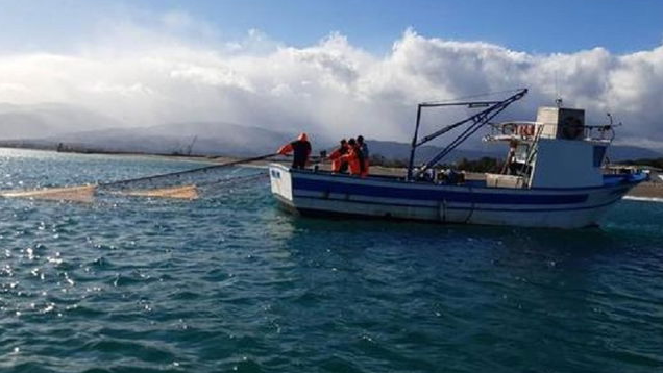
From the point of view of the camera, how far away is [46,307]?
10.5m

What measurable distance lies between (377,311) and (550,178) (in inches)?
782

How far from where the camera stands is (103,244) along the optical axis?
17.3 meters

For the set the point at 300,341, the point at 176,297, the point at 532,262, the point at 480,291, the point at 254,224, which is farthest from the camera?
the point at 254,224

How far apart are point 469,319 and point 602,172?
21.7 metres

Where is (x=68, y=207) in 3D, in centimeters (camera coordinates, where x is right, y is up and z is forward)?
(-1084, -88, 2558)

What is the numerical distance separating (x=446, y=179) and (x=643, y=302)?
598 inches

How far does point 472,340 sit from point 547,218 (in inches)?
814

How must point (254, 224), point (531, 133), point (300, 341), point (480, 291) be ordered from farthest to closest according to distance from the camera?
point (531, 133) > point (254, 224) > point (480, 291) > point (300, 341)

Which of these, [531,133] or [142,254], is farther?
[531,133]

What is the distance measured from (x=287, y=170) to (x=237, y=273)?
41.2 feet

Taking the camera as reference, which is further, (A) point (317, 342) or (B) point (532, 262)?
(B) point (532, 262)

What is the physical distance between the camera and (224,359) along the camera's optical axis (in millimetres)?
8670

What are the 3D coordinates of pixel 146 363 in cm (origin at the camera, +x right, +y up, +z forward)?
(-244, -233, 829)

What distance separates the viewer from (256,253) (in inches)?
698

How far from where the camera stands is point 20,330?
921 cm

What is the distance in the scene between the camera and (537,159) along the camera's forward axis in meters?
29.2

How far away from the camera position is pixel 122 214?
81.0ft

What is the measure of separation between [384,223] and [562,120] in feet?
32.4

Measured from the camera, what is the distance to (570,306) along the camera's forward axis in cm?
1406

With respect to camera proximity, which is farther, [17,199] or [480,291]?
[17,199]

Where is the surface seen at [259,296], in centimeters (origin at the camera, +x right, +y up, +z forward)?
(-144, -219, 1254)

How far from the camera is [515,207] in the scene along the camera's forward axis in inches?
1141
